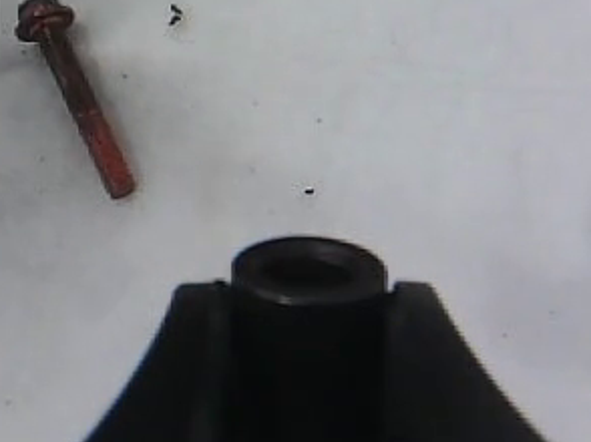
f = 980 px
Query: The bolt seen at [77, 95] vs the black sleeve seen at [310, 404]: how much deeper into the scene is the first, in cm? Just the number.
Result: 22.2
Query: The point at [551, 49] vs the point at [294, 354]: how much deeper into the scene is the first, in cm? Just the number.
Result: 21.9
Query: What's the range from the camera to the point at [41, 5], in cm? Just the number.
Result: 32.8
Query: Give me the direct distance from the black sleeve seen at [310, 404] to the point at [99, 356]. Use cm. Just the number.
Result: 22.3
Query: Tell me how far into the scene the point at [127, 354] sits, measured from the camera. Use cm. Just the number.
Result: 32.0
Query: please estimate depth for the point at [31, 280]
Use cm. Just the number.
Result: 32.8
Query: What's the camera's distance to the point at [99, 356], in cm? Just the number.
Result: 32.1
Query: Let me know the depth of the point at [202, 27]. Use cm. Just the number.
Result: 33.8
